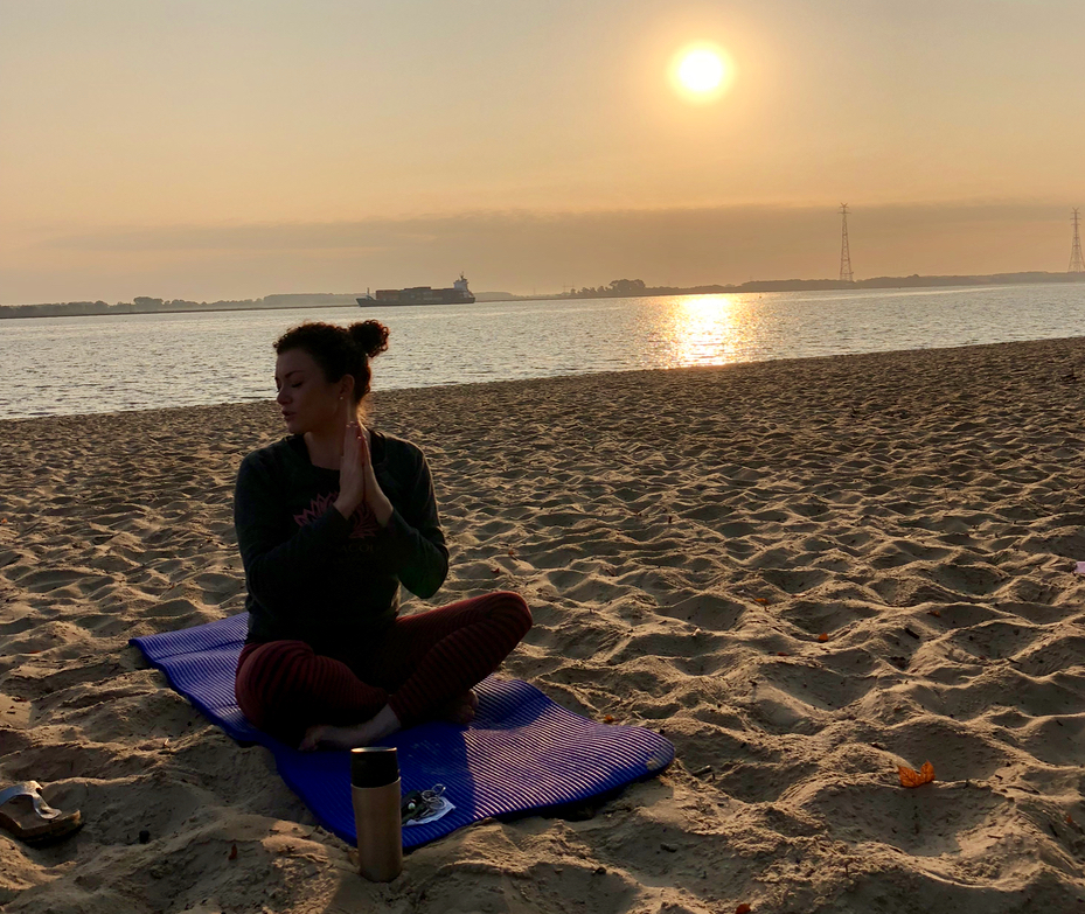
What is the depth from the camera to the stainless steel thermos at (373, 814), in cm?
228.7
